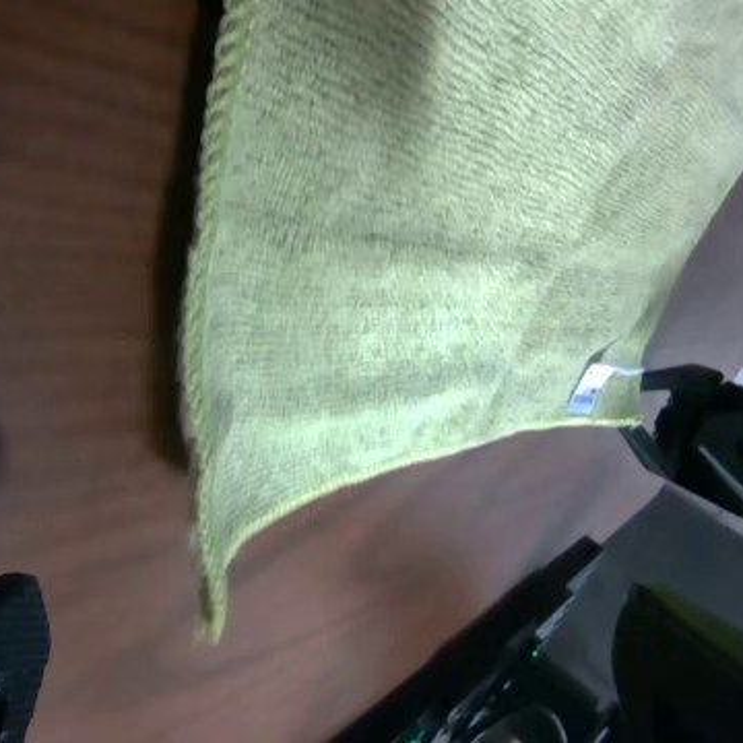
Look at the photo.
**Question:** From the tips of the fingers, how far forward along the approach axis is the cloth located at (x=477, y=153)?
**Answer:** 0.081m

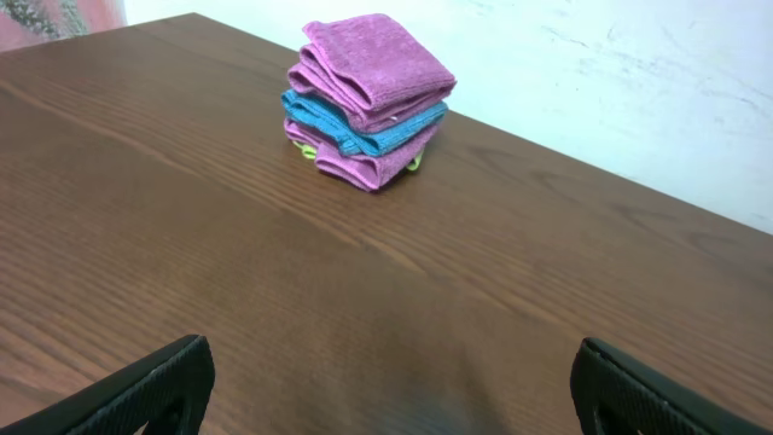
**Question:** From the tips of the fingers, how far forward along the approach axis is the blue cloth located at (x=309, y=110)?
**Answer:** 0.300m

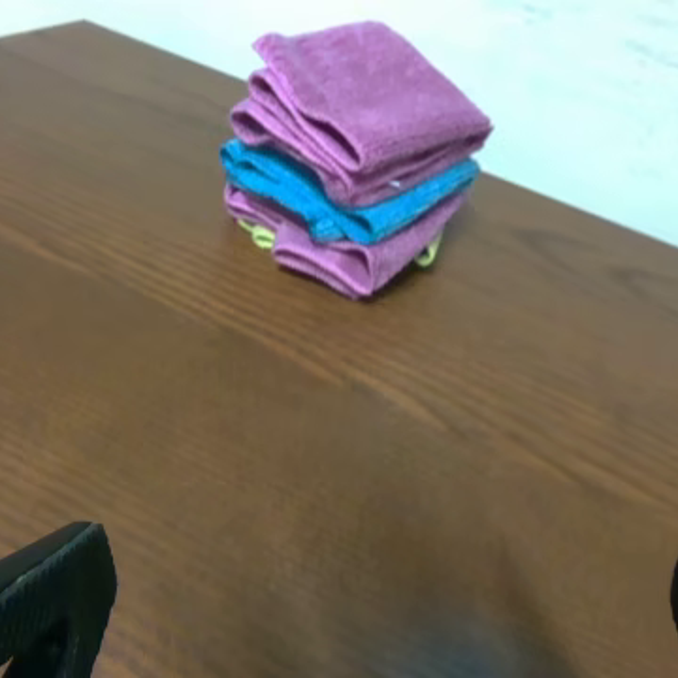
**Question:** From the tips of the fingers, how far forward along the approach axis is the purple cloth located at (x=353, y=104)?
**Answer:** 0.305m

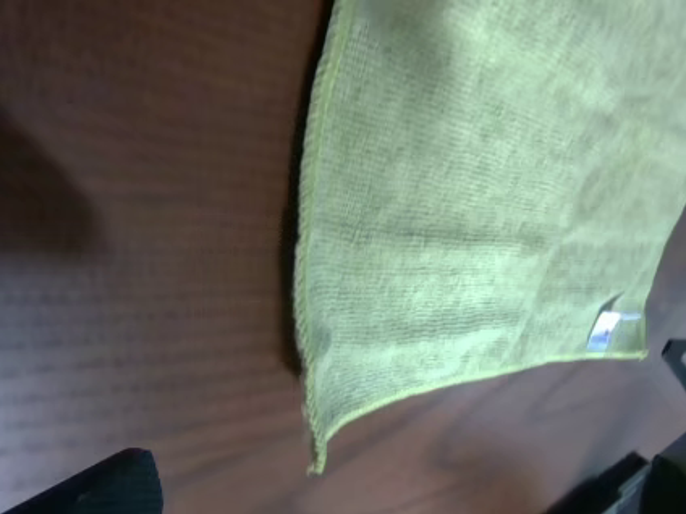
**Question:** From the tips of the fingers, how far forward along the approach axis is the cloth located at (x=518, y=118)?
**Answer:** 0.123m

